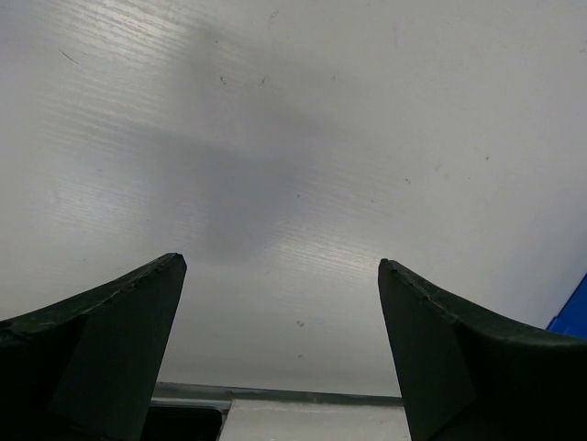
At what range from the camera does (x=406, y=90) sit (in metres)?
0.268

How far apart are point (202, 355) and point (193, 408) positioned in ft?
0.218

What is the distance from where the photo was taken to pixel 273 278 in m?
0.307

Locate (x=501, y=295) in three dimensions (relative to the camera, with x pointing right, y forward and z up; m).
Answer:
(0.227, 0.390, -0.078)

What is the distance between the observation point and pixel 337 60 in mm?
247

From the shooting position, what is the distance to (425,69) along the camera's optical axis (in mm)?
265

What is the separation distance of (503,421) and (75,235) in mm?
268

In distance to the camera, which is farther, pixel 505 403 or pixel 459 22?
pixel 459 22

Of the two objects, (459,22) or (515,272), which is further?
(515,272)

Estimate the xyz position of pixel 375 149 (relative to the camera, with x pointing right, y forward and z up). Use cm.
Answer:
(6.4, 28.1, 5.8)

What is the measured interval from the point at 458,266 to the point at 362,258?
0.354 ft

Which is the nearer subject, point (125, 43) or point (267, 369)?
point (125, 43)

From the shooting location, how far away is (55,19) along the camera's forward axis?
0.657ft

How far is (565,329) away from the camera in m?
0.415

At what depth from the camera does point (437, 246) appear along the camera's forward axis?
0.338 m

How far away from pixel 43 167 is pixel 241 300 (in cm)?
17.3

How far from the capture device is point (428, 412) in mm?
94
